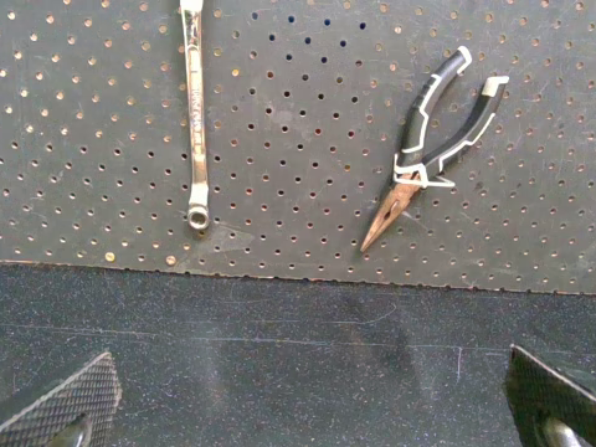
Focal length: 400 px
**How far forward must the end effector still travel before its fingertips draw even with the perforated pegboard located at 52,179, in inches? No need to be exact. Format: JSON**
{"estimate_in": 9}

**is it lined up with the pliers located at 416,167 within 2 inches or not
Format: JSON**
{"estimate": false}

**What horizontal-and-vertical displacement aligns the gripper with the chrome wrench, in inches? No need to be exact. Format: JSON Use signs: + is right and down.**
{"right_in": -4, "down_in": -2}

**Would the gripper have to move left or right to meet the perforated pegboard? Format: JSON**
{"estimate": "left"}

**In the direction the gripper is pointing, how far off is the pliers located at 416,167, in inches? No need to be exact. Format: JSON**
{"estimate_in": 9}

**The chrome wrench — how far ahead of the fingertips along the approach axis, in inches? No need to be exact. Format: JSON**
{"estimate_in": 9}

